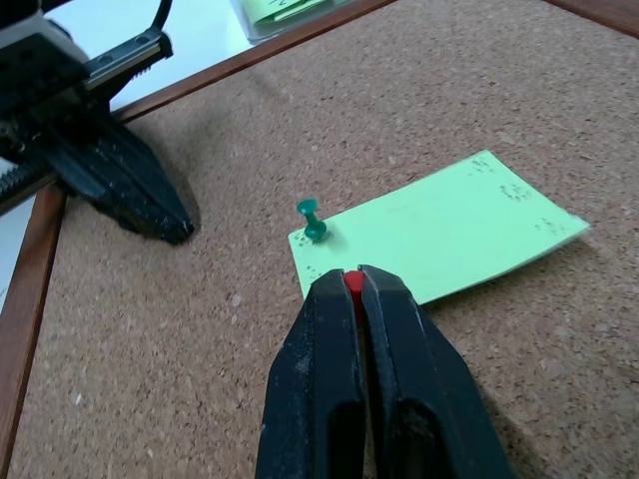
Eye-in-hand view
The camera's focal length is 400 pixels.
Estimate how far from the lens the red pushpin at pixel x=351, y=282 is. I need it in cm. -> 9.6
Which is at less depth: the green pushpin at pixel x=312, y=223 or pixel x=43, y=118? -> green pushpin at pixel x=312, y=223
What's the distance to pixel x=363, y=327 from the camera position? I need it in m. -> 0.087
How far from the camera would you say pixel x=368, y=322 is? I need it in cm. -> 8.2
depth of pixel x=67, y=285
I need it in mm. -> 159
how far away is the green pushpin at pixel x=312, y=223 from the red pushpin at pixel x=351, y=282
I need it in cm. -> 3.7
